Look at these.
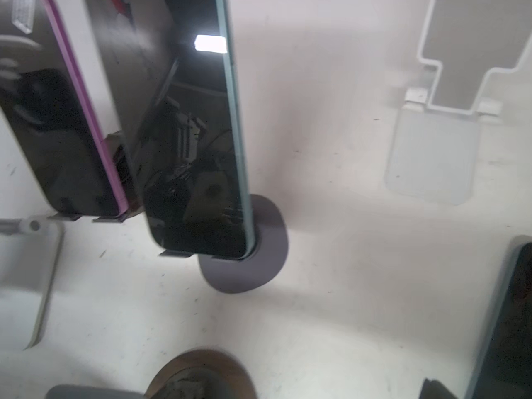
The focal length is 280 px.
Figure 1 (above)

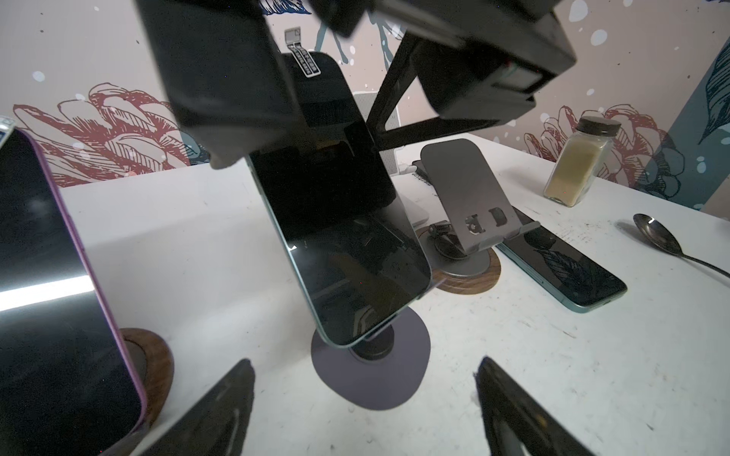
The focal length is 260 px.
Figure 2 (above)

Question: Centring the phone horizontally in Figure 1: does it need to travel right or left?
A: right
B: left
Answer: A

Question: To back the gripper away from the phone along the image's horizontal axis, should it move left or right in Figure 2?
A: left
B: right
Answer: A

